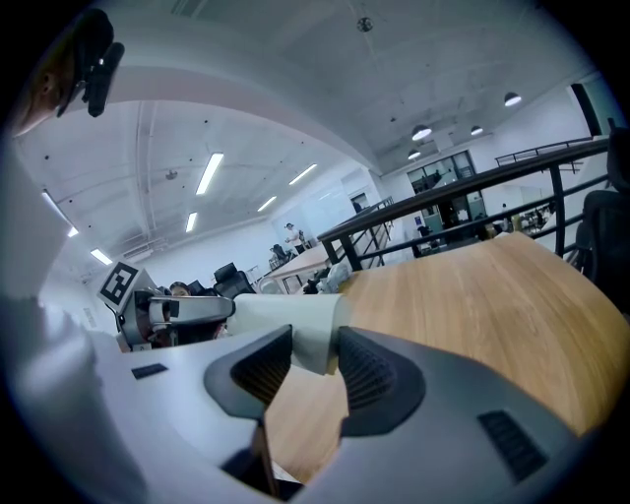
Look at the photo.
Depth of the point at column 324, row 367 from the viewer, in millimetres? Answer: 93 mm
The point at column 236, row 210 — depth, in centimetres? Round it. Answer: 583 cm
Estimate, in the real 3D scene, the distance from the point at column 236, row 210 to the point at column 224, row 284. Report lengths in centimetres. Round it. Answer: 502 cm
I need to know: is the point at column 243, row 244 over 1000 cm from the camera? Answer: nope
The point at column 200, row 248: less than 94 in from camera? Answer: nope
